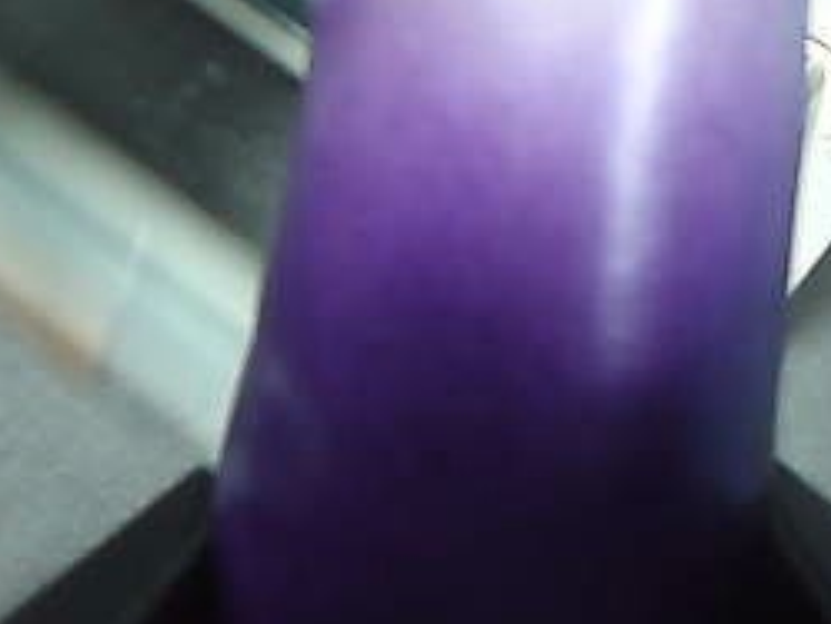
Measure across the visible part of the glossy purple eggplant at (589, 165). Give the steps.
Physical size ≈ 3.2 cm
Opposite edges: (300, 143), (795, 182)
Size in pixels = √((795 − 300)² + (182 − 143)²) = 497 px
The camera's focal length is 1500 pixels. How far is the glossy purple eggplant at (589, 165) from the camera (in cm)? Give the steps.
Distance from the camera = focal length × physical size ÷ size in pixels = 1500 × 3.2 ÷ 497 = 9.7 cm
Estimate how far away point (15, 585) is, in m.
0.442
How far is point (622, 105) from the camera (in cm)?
9.1
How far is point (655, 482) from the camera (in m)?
0.091
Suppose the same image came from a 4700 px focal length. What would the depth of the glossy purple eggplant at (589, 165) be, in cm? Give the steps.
Distance from the camera = focal length × physical size ÷ size in pixels = 4700 × 3.2 ÷ 497 = 30.3 cm
